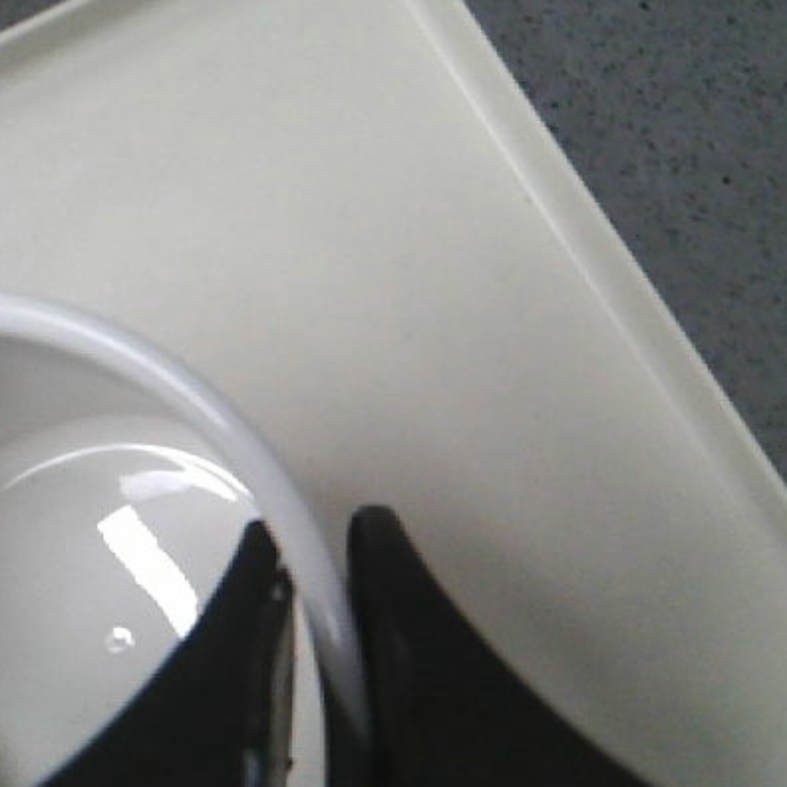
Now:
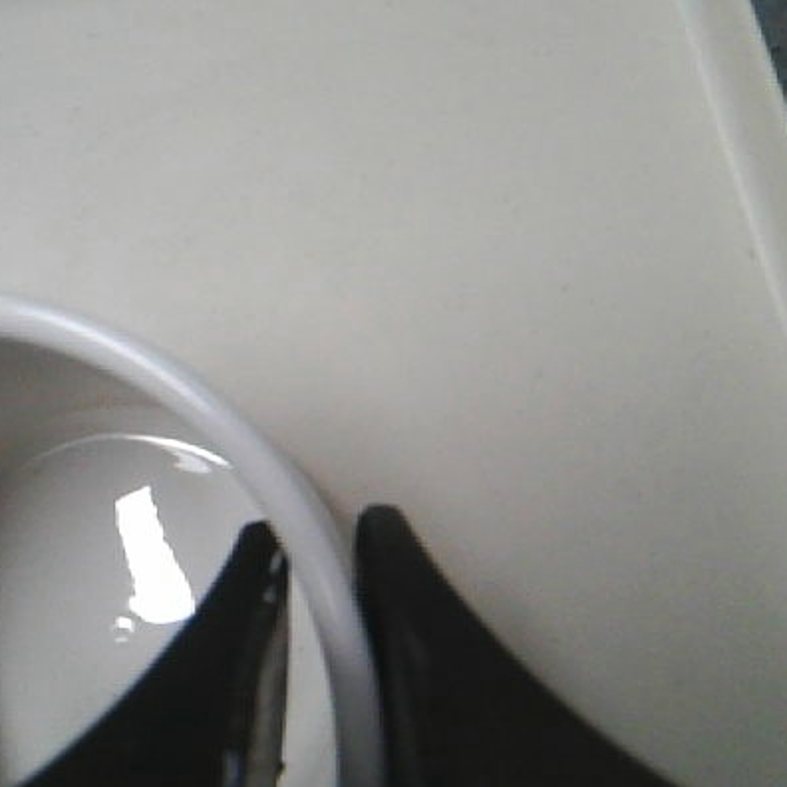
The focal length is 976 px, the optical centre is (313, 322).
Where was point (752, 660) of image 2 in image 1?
[608, 487]
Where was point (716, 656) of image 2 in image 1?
[584, 493]
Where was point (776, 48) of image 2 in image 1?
[501, 36]
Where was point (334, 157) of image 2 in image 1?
[203, 217]
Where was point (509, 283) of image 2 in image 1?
[362, 272]
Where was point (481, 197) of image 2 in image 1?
[322, 214]
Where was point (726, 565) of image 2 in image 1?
[572, 427]
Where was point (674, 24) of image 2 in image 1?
[423, 40]
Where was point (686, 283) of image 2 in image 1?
[488, 233]
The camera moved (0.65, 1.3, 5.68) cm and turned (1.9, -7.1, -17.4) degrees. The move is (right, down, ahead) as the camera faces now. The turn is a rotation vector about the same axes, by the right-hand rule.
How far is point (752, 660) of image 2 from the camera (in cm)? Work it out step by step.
Same point in image 1: (608, 487)
Lens distortion: small
Corrected for the turn = (608, 487) rotated by (-1.9, 7.1, 17.4) degrees = (674, 632)
Shift in x = 674 - 752 = -78 px
Pixels from centre = 674 - 313 = 361 px
Depth = (focal length · move right - pixels from centre · move ahead) / shift = (976 · 0.65 - 361 · 5.68) / (-78) = (634.4 - 2050.48) / (-78) = -1416.08 / (-78) = 18.2 cm
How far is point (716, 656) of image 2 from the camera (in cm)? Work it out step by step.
Same point in image 1: (584, 493)
Lens distortion: small
Corrected for the turn = (584, 493) rotated by (-1.9, 7.1, 17.4) degrees = (647, 629)
Shift in x = 647 - 716 = -69 px
Pixels from centre = 647 - 313 = 334 px
Depth = (focal length · move right - pixels from centre · move ahead) / shift = (976 · 0.65 - 334 · 5.68) / (-69) = (634.4 - 1897.12) / (-69) = -1262.72 / (-69) = 18.3 cm
